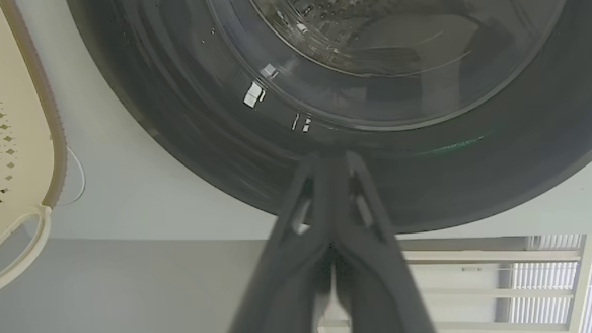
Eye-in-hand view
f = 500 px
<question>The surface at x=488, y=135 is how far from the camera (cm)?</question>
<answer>39 cm</answer>
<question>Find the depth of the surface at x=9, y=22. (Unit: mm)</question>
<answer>433 mm</answer>
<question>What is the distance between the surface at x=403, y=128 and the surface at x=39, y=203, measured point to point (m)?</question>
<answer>0.34 m</answer>
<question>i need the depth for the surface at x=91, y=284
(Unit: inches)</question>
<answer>30 in</answer>
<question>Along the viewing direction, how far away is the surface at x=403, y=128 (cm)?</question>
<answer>41 cm</answer>
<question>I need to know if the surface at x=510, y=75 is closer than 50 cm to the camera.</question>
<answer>yes</answer>
